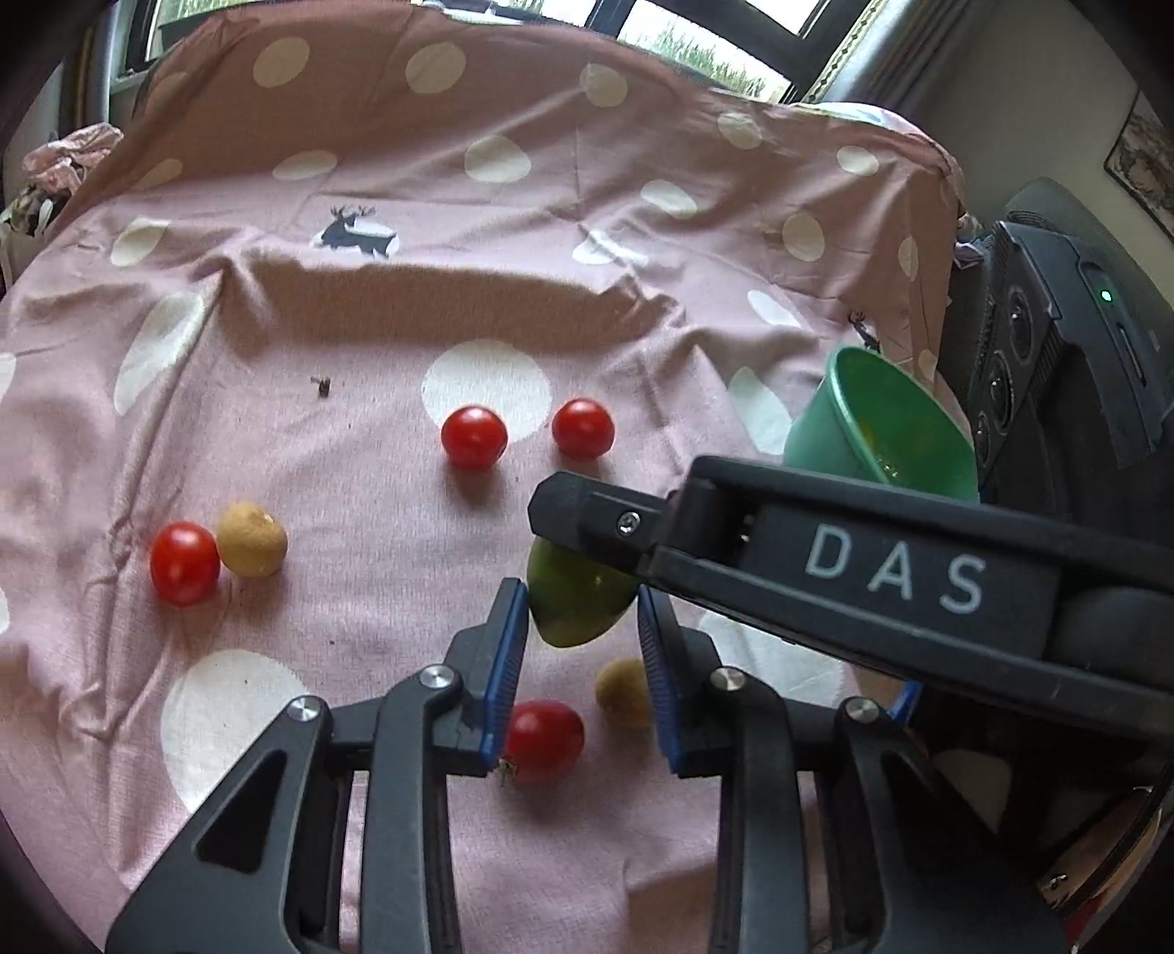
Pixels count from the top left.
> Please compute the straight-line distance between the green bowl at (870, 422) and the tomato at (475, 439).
0.289 m.
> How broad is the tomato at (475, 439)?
0.028 m.
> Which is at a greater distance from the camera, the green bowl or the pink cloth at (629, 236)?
The pink cloth.
